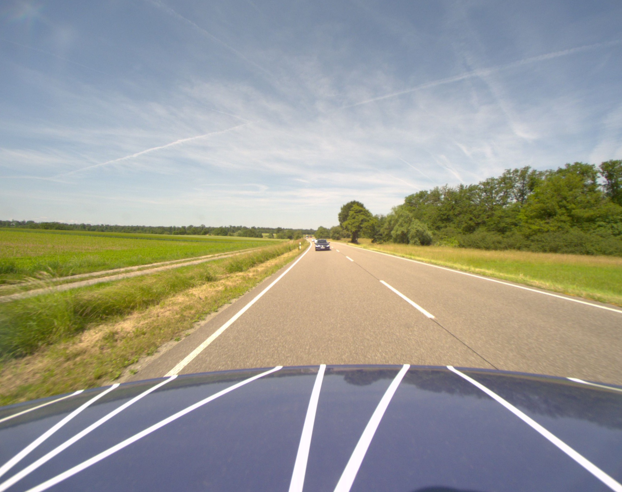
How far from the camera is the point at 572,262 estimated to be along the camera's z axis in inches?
903

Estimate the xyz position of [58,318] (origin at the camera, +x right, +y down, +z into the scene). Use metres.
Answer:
(-4.27, 1.23, 4.46)

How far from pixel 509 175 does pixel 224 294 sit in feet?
270

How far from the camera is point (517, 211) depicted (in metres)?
58.7

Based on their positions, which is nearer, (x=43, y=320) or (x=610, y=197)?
(x=43, y=320)

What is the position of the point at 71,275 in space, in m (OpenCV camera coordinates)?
(-10.57, 1.30, 11.57)

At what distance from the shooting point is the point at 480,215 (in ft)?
239

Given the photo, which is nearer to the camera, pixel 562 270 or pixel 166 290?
pixel 166 290

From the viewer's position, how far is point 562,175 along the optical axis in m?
48.3

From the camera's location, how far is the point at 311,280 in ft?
33.1

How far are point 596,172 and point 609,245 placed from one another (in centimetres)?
2314

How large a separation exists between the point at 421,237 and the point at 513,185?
95.1 feet

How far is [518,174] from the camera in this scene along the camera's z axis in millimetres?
63579

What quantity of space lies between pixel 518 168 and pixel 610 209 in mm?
24884

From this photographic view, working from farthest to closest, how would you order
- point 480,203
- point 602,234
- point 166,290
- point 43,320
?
point 480,203 > point 602,234 > point 166,290 > point 43,320

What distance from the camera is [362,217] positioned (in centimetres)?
6898

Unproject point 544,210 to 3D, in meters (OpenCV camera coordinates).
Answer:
(48.68, -7.25, 48.71)

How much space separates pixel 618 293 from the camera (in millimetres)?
10782

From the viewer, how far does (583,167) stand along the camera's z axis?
49.8 meters

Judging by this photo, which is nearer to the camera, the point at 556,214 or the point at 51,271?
the point at 51,271

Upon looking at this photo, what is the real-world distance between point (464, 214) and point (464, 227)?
3992 mm

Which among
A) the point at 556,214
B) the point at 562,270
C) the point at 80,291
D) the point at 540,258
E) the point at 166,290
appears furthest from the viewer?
the point at 556,214

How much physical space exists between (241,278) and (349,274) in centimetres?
471
